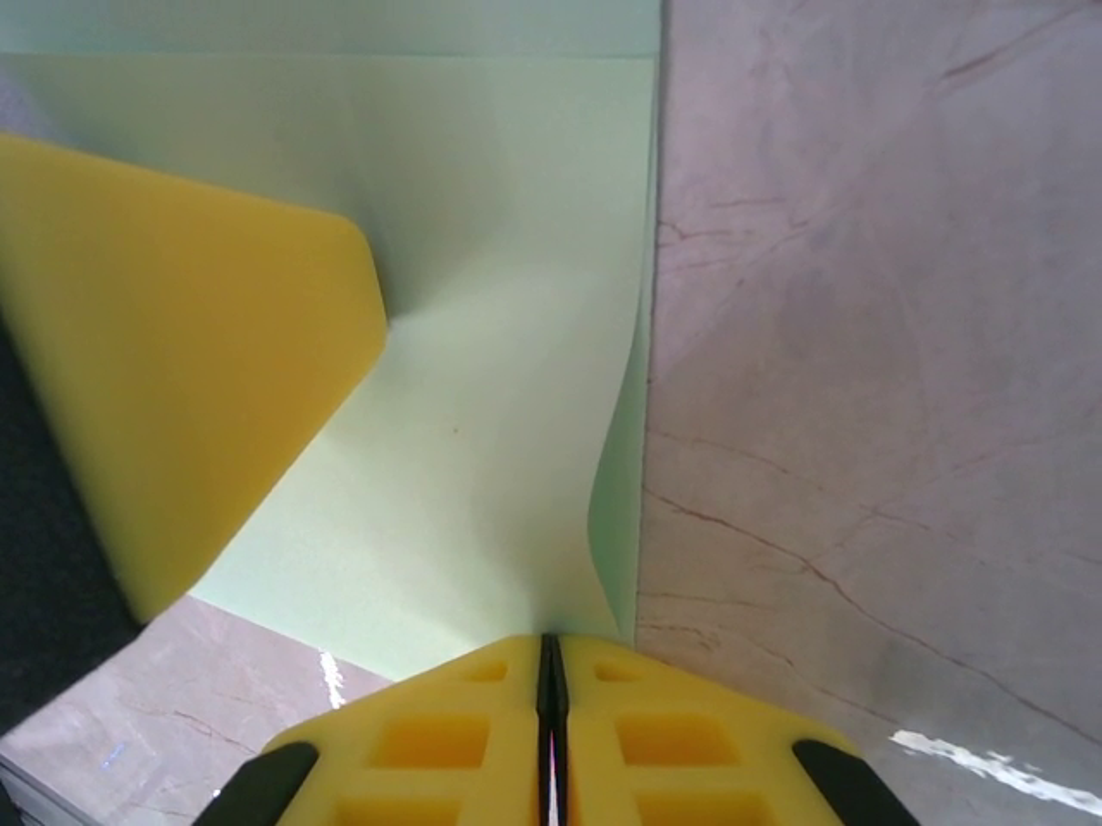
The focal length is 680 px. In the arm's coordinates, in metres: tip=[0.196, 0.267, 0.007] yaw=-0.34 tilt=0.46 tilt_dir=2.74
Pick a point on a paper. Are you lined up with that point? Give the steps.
Paper: pixel (422, 534)
Spot straight below the gripper: (556, 665)
Error right in the picture ~ -0.021 m
Error up in the picture ~ 0.016 m
Picture right, in the arm's axes = (cos(yaw), sin(yaw)) = (cos(-0.34), sin(-0.34)) = (0.943, -0.333)
Picture up, in the arm's axes = (-sin(yaw), cos(yaw)) = (0.333, 0.943)
Move = error right * picture right + error up * picture up = -0.021 * (0.943, -0.333) + 0.016 * (0.333, 0.943) = (-0.014, 0.022) m
New position = tip + move = (0.196, 0.267) + (-0.014, 0.022) = (0.182, 0.289) m
Distance to move = sqrt((-0.014)**2 + 0.022**2) = 0.026 m
Lined up (within 0.02 m)? 0.026 >= 0.02, so no
